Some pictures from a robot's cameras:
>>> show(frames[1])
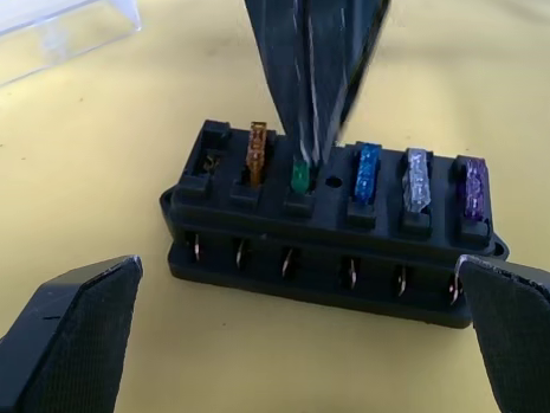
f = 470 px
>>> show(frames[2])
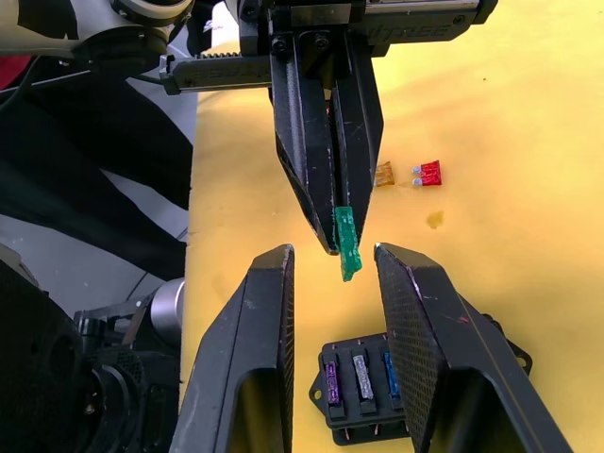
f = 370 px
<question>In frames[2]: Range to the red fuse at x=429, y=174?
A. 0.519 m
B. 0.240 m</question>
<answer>B</answer>
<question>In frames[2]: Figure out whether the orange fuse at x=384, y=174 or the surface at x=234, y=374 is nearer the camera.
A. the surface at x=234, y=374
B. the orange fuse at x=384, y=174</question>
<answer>A</answer>
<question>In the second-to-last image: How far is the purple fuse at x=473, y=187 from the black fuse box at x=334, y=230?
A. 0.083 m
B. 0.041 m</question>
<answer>B</answer>
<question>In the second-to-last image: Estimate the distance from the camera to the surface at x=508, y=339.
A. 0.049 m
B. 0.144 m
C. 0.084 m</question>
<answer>C</answer>
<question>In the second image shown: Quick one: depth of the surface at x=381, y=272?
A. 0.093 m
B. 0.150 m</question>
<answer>A</answer>
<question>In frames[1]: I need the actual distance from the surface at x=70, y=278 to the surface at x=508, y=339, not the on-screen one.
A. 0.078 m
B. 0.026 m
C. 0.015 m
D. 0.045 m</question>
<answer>A</answer>
